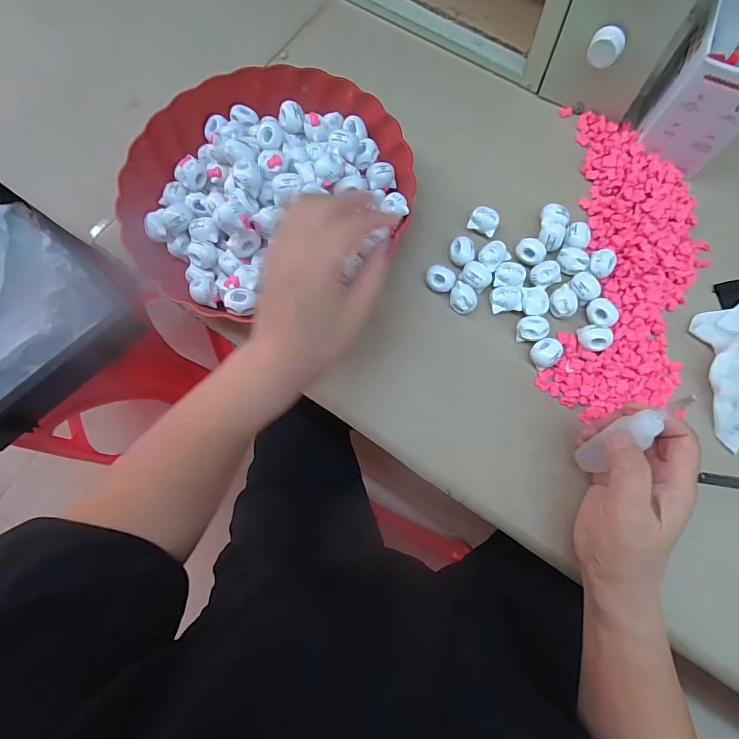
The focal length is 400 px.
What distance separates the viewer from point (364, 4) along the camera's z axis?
43.7 cm

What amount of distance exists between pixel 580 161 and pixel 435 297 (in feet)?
0.669

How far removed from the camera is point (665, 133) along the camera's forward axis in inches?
13.49

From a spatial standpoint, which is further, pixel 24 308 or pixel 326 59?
pixel 24 308

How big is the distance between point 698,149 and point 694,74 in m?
0.068

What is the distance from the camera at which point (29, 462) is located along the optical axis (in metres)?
1.177

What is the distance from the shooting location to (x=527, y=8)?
408mm

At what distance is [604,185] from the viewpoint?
366 millimetres

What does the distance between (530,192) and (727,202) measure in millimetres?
180

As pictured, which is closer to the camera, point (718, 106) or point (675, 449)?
point (675, 449)

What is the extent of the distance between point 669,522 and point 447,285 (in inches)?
8.86

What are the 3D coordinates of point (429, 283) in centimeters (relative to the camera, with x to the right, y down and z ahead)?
(5.3, -7.4, 34.7)

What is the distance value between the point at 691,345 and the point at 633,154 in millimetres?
184

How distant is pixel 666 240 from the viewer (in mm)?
337

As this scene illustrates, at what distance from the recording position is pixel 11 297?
0.698m

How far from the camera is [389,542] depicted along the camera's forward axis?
32.07 inches

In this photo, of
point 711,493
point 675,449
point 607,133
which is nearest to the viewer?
point 675,449

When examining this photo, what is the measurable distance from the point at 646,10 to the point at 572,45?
0.192 feet

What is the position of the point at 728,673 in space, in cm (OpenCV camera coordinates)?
(25.8, 21.8, 27.6)

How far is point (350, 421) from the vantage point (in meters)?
0.336

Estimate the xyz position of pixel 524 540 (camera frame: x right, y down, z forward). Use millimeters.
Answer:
(122, 133, 307)

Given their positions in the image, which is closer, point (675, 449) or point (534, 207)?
point (675, 449)

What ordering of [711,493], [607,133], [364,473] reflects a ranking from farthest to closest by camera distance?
[364,473] > [607,133] > [711,493]
